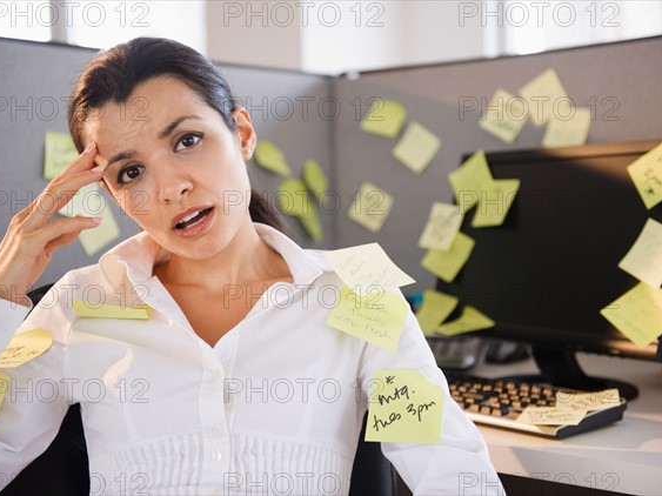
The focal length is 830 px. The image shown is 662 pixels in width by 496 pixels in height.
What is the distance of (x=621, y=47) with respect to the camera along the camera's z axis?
1.52 meters

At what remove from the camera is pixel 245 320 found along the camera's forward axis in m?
1.08

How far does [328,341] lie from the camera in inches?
42.9

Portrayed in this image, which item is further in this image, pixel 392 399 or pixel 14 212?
pixel 14 212

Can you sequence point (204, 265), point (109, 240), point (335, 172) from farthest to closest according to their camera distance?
point (335, 172) → point (109, 240) → point (204, 265)

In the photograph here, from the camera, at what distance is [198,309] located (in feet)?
3.84

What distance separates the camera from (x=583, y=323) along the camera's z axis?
1385 mm

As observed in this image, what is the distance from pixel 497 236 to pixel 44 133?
81 cm

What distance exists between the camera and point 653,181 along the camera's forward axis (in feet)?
4.40

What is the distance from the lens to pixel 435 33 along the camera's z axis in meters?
3.16

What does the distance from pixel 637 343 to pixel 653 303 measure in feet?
0.22

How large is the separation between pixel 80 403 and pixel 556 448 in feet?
2.10

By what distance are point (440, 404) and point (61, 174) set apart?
579 millimetres

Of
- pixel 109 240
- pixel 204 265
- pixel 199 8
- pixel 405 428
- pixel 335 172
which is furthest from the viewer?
pixel 199 8

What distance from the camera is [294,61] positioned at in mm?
2546

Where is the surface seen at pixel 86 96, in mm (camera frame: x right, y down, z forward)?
(-330, -204, 1120)

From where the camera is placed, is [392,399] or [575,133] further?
[575,133]

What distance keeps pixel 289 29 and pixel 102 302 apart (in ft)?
5.24

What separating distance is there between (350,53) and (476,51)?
542 mm

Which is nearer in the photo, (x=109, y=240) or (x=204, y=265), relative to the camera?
(x=204, y=265)

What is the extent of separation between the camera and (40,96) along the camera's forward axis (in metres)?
1.37

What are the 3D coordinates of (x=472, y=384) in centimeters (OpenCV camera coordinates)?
(23, 22, 135)

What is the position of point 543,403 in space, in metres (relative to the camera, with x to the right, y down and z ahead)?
(0.32, 0.24, 1.25)
